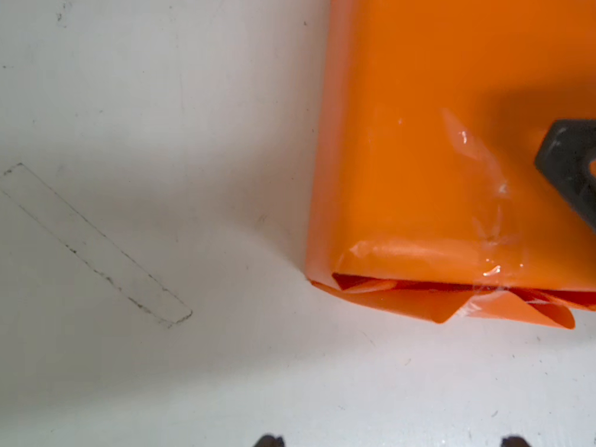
the wrapping paper near x=473, y=35-the spot at pixel x=581, y=365 closer to camera ... the wrapping paper near x=473, y=35
further back: the spot at pixel x=114, y=347 or the spot at pixel x=525, y=293 ... the spot at pixel x=114, y=347
the spot at pixel x=407, y=269 depth estimate ... 142 mm
depth to the spot at pixel x=393, y=434 ... 188 mm
camera range to the spot at pixel x=178, y=126 ... 206 mm
camera-to-spot at pixel x=222, y=255 distance ... 196 mm
